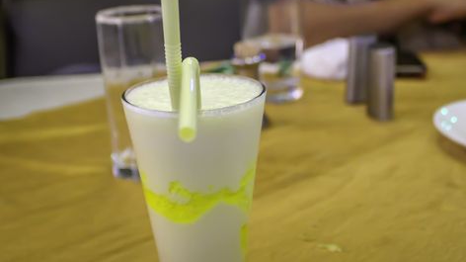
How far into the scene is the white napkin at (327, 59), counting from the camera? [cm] Approximately 90.6 cm.
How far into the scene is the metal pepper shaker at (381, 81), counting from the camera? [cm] Approximately 76.9 cm.
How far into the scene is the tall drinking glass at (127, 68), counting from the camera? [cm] Approximately 69.7 cm.
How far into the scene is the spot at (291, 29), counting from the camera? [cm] Approximately 88.1 cm.
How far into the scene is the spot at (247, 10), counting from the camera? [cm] Approximately 89.1 cm.
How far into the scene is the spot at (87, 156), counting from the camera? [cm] Approximately 72.2 cm.
